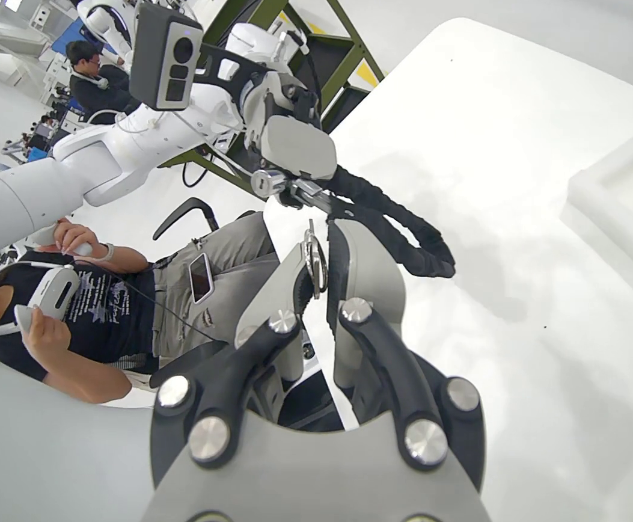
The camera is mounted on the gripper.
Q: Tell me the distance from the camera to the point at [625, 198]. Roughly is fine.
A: 28 cm
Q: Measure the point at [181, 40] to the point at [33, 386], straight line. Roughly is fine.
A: 38 cm
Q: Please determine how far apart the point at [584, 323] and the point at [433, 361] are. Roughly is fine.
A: 18 cm
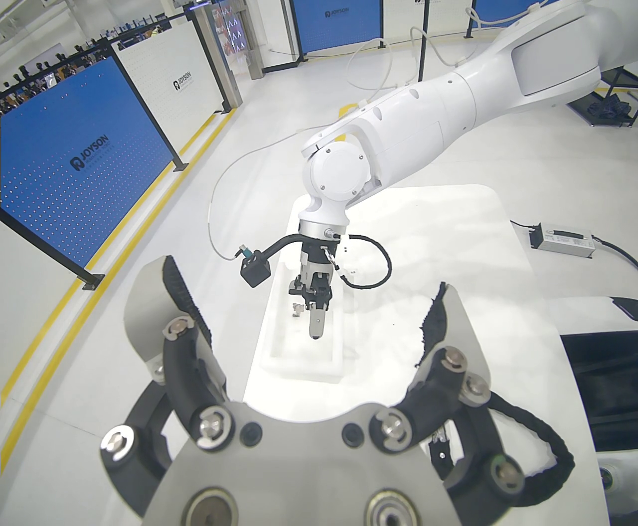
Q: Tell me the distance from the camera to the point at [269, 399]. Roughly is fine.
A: 45 cm
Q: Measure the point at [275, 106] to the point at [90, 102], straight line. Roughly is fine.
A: 214 cm
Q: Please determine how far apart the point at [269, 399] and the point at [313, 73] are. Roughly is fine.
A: 464 cm
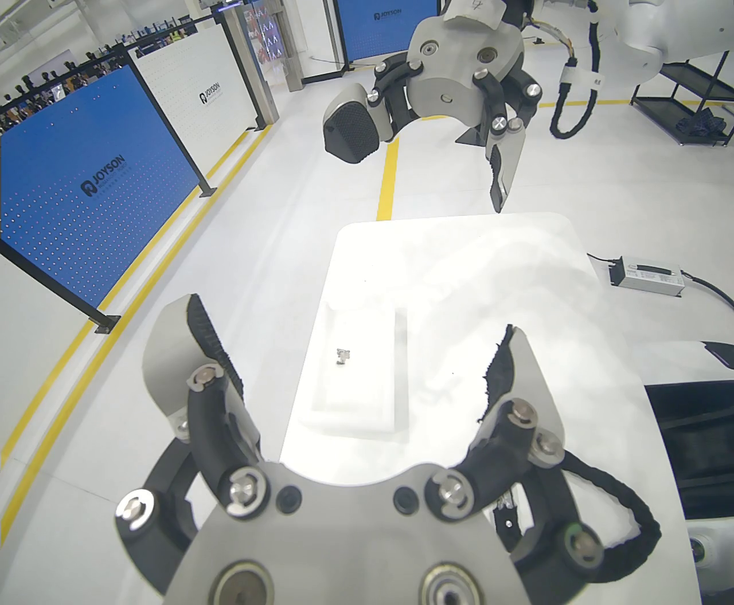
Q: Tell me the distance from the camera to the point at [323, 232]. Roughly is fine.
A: 183 cm
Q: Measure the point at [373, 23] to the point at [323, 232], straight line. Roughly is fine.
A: 414 cm
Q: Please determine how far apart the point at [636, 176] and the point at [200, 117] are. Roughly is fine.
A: 347 cm
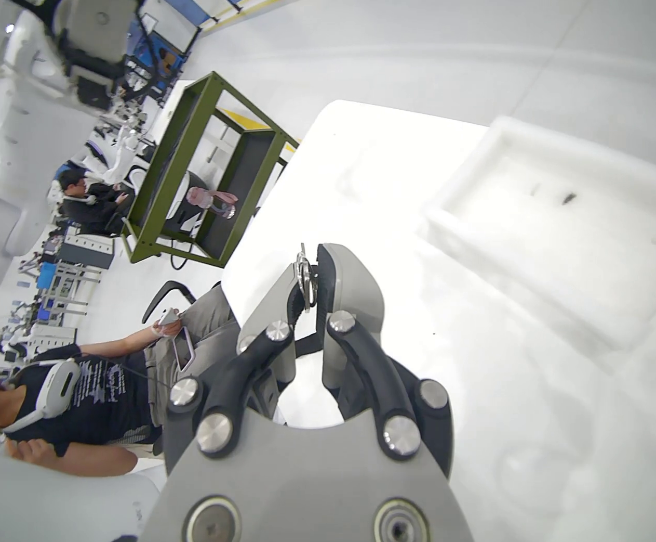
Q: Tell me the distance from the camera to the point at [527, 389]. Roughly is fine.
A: 28 cm
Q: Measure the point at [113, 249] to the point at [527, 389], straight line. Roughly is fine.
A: 548 cm
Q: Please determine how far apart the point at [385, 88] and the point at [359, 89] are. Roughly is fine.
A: 22 cm
